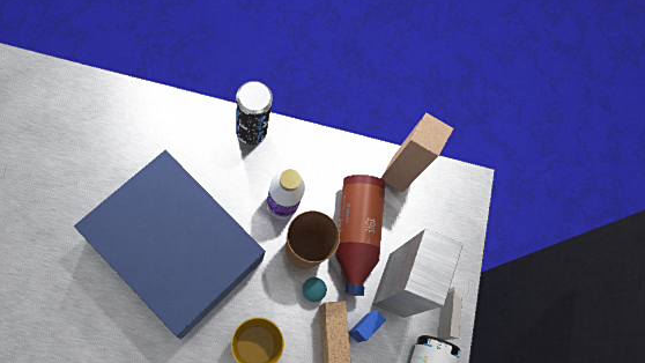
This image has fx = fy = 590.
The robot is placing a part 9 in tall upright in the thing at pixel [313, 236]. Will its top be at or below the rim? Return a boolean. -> False
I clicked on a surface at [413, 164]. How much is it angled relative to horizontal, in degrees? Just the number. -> 90
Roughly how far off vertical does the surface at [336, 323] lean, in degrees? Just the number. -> 90
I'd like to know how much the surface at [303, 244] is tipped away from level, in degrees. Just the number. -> 0
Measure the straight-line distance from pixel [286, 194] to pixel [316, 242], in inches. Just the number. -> 5
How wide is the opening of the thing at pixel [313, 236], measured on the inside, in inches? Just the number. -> 3
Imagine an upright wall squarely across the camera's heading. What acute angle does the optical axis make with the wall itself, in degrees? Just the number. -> 20
